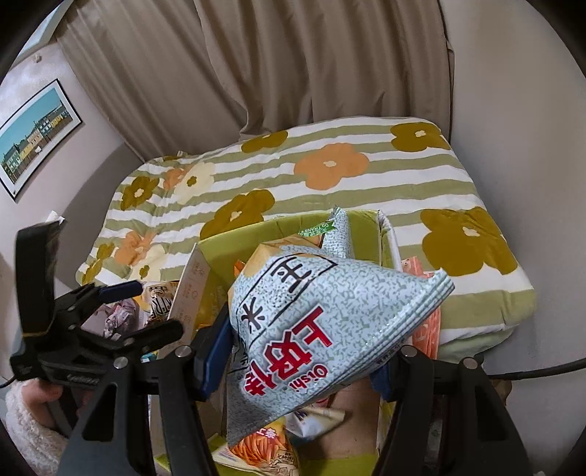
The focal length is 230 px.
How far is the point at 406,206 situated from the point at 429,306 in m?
0.60

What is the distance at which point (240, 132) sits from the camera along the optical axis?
1.23 meters

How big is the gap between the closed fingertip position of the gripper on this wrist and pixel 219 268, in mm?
214

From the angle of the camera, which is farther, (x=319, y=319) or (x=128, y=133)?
(x=128, y=133)

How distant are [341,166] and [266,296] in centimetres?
79.2

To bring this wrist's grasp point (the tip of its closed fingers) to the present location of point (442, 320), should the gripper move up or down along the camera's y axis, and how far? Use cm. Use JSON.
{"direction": "down", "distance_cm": 10.5}

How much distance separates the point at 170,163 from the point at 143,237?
2.123 ft

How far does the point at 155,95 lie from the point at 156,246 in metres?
1.09

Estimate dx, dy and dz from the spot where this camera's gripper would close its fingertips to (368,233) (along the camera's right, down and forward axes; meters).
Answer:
(0.084, -0.056, 0.117)

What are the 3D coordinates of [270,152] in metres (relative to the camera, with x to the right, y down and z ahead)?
(-0.109, -0.462, 0.993)

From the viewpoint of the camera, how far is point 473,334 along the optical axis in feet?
1.09

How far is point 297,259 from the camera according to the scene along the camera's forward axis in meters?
0.09

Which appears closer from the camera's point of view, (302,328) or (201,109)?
(302,328)

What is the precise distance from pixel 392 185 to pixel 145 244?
1.09 m

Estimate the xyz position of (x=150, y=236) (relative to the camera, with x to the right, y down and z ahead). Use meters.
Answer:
(-0.710, -0.070, 0.956)

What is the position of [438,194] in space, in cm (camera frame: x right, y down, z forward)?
(43.1, -16.6, 55.6)

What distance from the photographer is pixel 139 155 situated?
4.436ft

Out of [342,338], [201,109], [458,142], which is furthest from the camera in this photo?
[201,109]

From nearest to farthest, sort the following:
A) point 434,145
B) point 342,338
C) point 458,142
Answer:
point 342,338
point 434,145
point 458,142

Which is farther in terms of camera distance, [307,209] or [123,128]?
[123,128]

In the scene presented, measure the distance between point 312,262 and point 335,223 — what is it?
0.05 meters

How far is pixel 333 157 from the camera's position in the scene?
820mm

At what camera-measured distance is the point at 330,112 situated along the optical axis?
1072 millimetres

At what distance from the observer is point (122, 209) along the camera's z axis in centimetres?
107.2

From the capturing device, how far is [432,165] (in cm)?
62.7

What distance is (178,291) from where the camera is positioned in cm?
25.8

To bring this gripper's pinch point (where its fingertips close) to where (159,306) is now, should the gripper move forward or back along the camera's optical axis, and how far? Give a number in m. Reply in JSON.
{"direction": "forward", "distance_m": 0.196}
